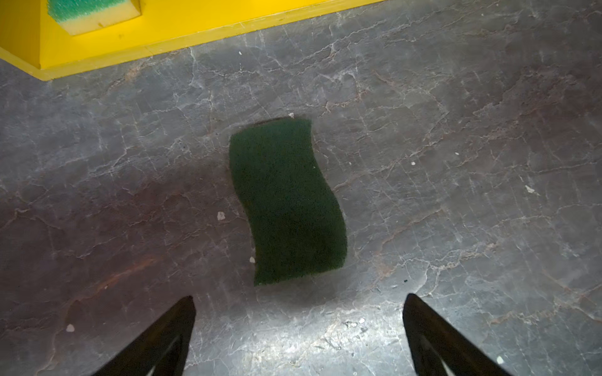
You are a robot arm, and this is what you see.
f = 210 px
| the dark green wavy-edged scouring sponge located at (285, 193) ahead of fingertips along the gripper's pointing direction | 7.5 cm |
